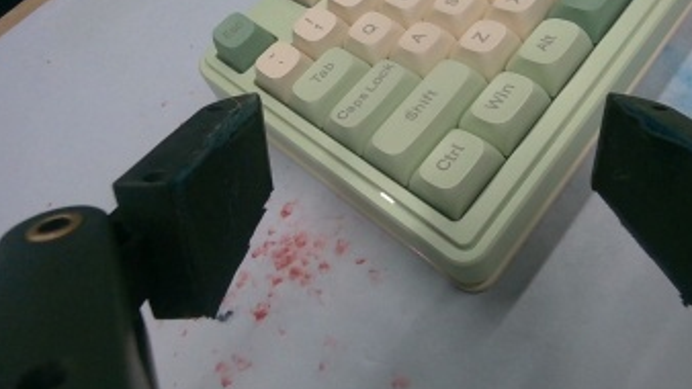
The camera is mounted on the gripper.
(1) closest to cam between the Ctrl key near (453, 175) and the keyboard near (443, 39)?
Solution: The Ctrl key
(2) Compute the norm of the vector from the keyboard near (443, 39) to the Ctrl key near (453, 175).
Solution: 5.0 centimeters
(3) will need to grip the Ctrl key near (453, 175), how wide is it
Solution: 2.1 centimeters
